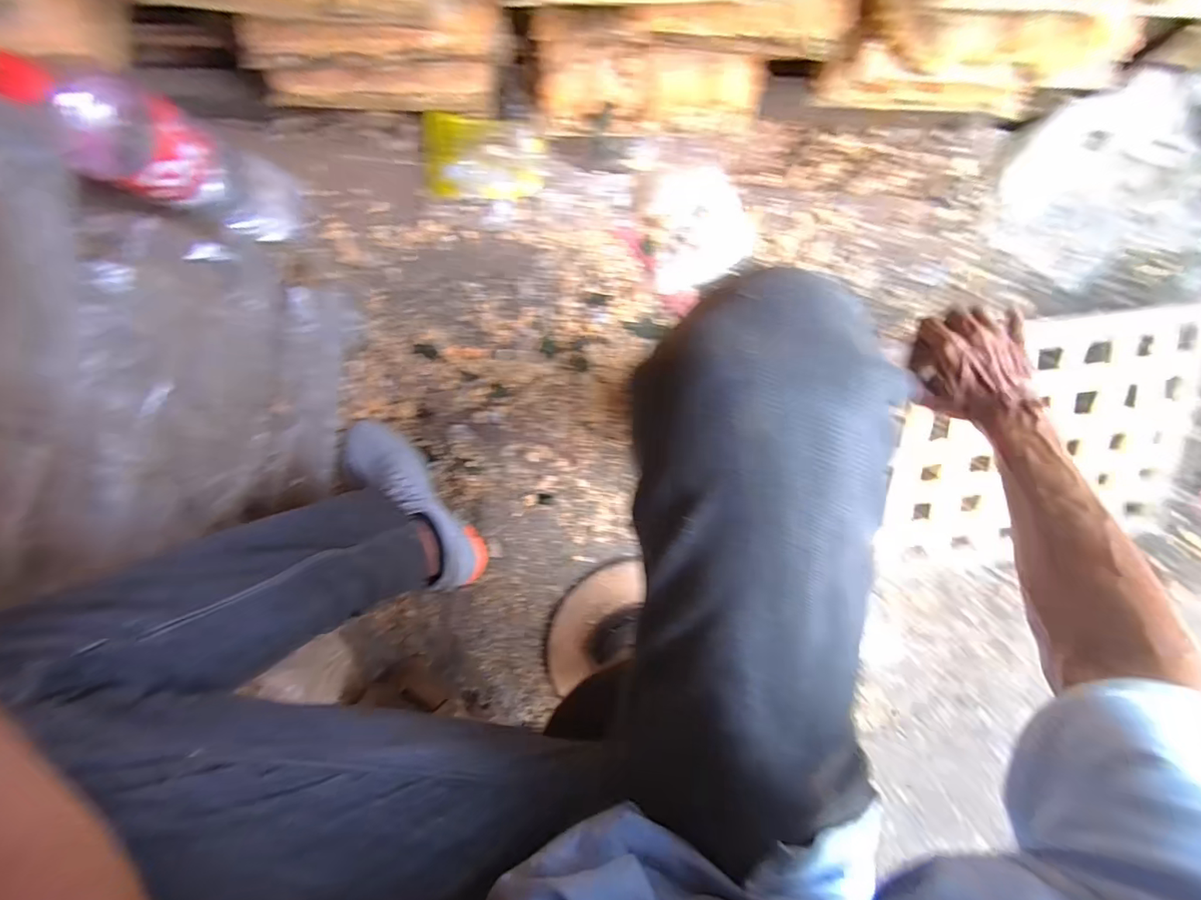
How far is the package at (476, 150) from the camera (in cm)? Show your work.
Edge pixels: (422, 155), (546, 155)
Physical size ~ 15.4 cm
Apparent size = 546 - 422 = 124 px
Focal length ~ 510 px
Depth = focal length * physical size / apparent size = 510 * 15.4 / 124 = 63.3 cm
